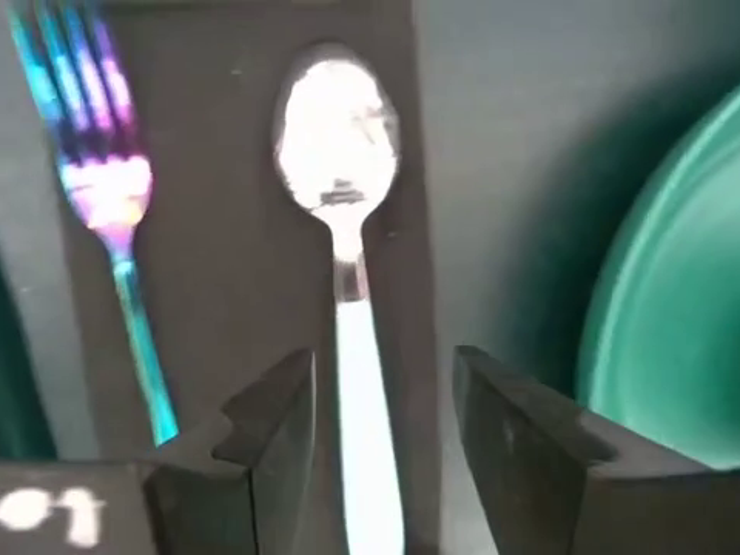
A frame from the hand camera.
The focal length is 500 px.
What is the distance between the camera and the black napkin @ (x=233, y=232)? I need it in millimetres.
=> 166
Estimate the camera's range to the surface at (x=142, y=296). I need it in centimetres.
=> 16.3
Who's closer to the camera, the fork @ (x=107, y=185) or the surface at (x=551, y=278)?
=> fork @ (x=107, y=185)
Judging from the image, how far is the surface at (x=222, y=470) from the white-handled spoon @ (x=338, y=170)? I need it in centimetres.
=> 12.3
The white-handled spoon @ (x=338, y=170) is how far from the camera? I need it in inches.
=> 6.4
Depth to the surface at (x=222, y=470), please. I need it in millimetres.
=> 55
